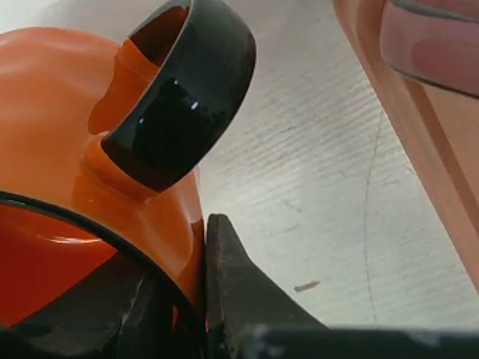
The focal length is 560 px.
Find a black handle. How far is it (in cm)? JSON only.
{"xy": [197, 39], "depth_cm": 9.4}
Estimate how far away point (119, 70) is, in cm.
13.6
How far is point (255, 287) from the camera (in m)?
0.09
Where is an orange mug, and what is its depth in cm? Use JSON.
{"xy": [46, 153], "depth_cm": 9.9}
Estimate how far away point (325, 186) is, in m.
0.23
